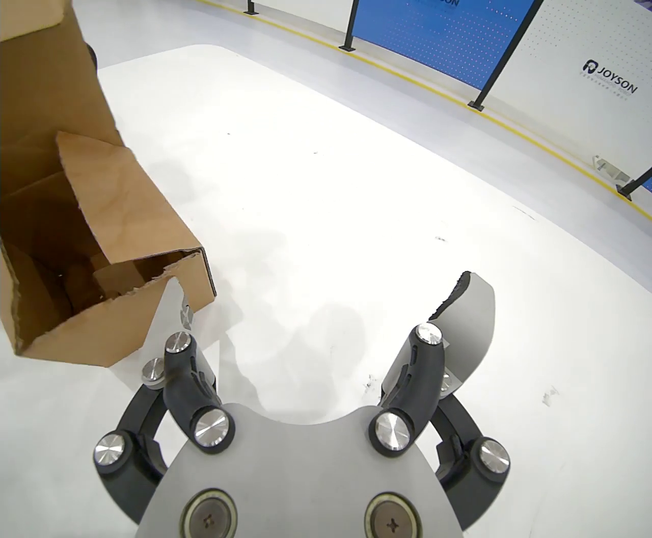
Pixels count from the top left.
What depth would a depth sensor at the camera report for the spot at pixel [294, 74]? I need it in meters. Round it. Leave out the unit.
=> 1.9
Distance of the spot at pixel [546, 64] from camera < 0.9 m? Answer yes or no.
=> no
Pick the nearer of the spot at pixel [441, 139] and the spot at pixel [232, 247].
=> spot at pixel [232, 247]
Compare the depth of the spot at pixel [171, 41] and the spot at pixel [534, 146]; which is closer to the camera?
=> spot at pixel [534, 146]
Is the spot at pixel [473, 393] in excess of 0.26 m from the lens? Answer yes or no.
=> no
